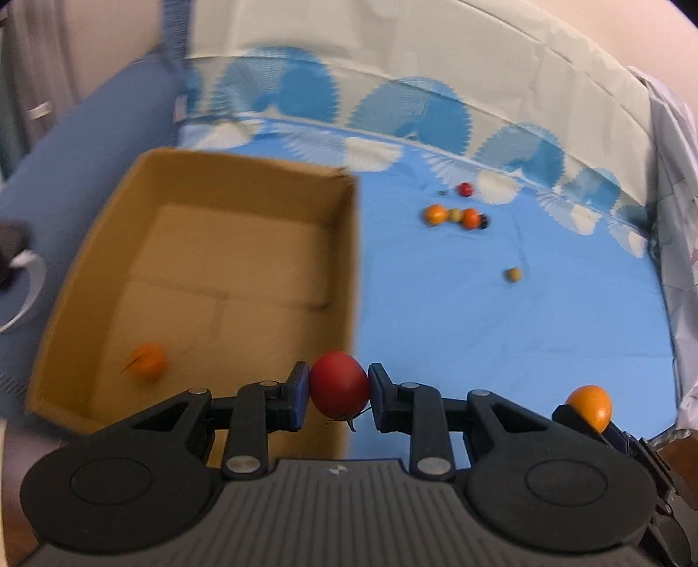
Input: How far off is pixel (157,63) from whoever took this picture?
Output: 46 cm.
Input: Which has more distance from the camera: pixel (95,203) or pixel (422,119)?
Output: Pixel (422,119).
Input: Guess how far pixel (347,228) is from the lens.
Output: 38 cm.
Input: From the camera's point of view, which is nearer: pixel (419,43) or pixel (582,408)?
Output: Pixel (582,408).
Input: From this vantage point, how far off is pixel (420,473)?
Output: 6 cm.
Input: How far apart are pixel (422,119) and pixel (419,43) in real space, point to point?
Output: 17 cm.
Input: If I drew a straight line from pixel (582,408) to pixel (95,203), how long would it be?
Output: 53 cm.
